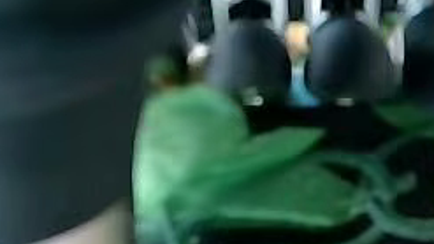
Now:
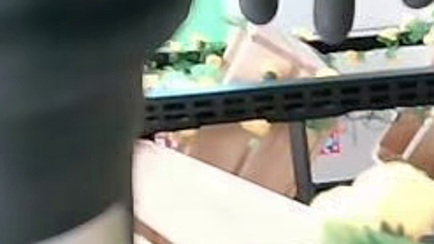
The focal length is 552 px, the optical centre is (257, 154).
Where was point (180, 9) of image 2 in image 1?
on the gripper
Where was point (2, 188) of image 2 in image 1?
on the gripper
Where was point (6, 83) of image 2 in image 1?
on the gripper
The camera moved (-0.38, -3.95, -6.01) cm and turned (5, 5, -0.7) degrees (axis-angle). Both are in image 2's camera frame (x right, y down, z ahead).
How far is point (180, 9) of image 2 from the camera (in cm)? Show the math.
In image 1: it moves with the camera, so can't triangulate
Estimated depth: about 5.8 cm
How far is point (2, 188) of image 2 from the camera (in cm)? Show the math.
In image 1: it moves with the camera, so can't triangulate
Estimated depth: about 5.5 cm
